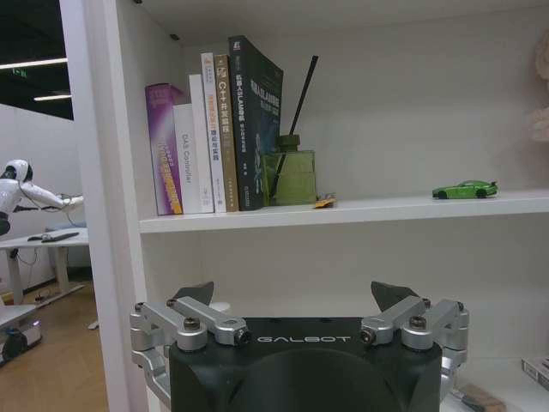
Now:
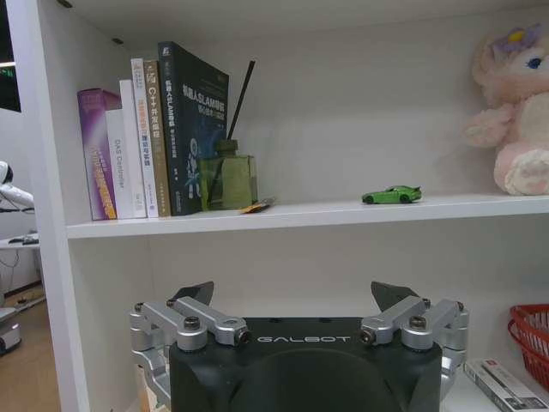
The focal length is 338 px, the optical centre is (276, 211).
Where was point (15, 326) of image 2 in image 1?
[35, 323]
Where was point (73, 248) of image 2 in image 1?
[144, 242]
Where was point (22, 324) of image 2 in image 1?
[42, 321]
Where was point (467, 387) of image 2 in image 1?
[528, 386]
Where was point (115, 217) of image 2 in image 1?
[181, 212]
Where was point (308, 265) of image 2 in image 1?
[360, 262]
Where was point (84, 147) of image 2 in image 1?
[151, 141]
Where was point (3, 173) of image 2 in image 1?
[23, 172]
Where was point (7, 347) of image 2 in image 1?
[28, 343]
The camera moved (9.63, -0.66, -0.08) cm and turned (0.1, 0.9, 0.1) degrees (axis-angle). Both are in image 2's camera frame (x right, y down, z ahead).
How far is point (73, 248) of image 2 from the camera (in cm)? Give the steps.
Same point in image 1: (144, 242)
Lens distortion: small
With the camera's turn undone = (144, 242) rotated by (-0.1, -0.9, -0.1) degrees = (138, 243)
Disparity in x = 138 - 73 = 65 px
Pixels from centre = 138 - 276 = -138 px
Depth = (focal length * move right - pixels from centre * move ahead) / disparity = (338 * 9.63 - (-138) * (-0.08)) / 65 = (3254.94 - 11.04) / 65 = 3243.9 / 65 = 49.9 cm
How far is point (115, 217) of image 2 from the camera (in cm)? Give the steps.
Same point in image 1: (181, 212)
Lens distortion: small
With the camera's turn undone = (181, 212) rotated by (-0.1, -0.9, -0.1) degrees = (175, 213)
Disparity in x = 175 - 115 = 60 px
Pixels from centre = 175 - 276 = -101 px
Depth = (focal length * move right - pixels from centre * move ahead) / disparity = (338 * 9.63 - (-101) * (-0.08)) / 60 = (3254.94 - 8.08) / 60 = 3246.86 / 60 = 54.1 cm
